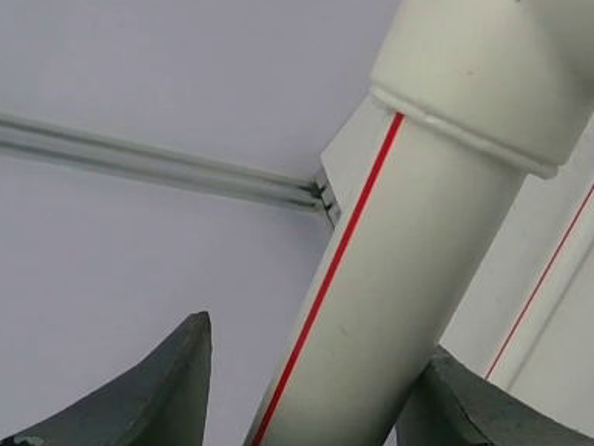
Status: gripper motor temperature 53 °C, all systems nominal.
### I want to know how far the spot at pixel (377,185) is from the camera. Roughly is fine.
10 cm

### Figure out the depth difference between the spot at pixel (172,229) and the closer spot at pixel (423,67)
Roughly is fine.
58 cm

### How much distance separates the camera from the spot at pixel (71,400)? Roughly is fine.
49 cm

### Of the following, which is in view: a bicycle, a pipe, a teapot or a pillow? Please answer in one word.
Pipe

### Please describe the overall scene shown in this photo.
A white pipe with a red stripe along its length runs diagonally through the view and enters a wider white fitting at the upper right. Dark gripper fingers appear at the bottom edge, and another white surface with a thin red line is visible at the right. The background is a pale, greyish wall with a grey strip running across it.

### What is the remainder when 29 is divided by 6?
The remainder is 5.

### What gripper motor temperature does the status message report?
The reported gripper motor temperature is 53 °C.

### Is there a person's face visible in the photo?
No, there is no face visible in the photo.

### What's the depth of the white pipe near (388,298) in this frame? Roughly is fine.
10 cm

